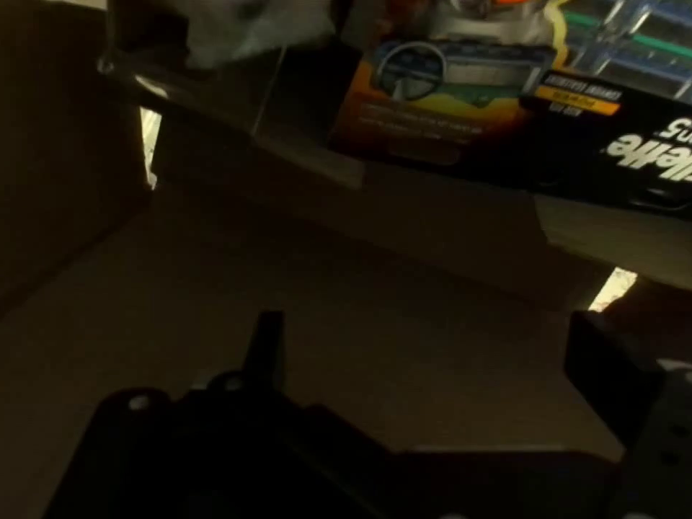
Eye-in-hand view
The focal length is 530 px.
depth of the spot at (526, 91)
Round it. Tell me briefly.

Close to 20 cm.

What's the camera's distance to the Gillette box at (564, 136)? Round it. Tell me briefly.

The Gillette box at (564, 136) sits about 22 cm away.

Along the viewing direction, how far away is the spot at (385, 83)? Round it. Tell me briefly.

About 19 cm.

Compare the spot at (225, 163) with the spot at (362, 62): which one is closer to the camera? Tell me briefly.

That's the spot at (362, 62).

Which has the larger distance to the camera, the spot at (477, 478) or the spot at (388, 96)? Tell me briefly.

The spot at (388, 96) is the farther one.

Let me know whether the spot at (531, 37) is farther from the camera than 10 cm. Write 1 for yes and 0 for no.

1

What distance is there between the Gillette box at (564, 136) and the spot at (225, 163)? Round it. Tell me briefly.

~18 cm

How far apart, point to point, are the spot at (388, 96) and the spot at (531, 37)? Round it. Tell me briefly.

About 5 cm, straight-line.

